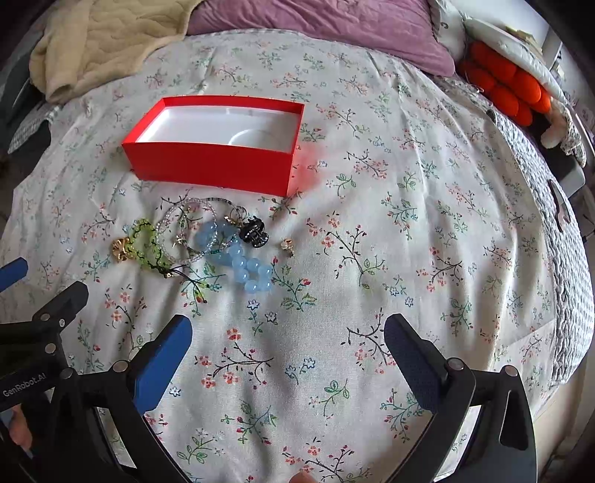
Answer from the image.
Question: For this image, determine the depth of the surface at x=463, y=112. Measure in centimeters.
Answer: ~30.0 cm

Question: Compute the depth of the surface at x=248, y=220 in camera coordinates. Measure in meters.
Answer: ~0.209 m

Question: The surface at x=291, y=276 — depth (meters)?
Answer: ~0.191 m

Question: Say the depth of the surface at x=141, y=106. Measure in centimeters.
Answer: ~26.7 cm

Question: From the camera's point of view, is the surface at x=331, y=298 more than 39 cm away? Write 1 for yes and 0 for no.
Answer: 0

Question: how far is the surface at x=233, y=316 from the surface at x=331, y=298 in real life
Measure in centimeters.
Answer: ~8.1 cm

